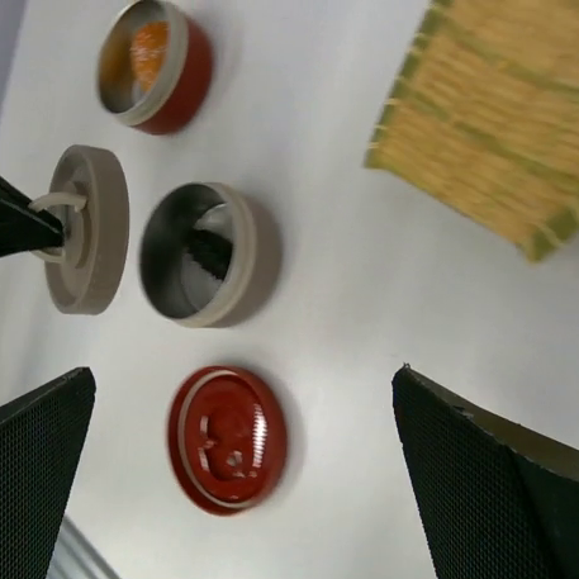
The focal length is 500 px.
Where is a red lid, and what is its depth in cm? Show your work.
Position in the image: (224, 423)
Edge pixels: (227, 368), (227, 513)
Apparent size = 513 − 368 = 145 px
Physical size ≈ 11.4 cm
Distance = focal length × physical size / apparent size = 500 × 11.4 / 145 = 39.3 cm
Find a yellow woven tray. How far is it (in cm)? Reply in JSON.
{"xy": [521, 114], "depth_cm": 28.2}
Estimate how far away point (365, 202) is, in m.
0.353
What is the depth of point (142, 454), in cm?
47.5
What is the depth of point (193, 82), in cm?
44.6
